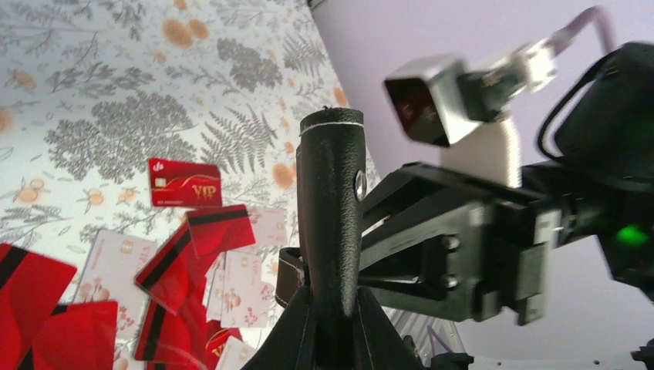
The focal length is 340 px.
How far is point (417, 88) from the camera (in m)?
0.16
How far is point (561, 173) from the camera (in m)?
0.20
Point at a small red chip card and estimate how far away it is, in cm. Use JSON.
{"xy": [35, 277], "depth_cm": 25.7}
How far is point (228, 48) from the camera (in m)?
0.50
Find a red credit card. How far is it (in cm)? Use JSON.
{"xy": [184, 181], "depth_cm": 38.1}
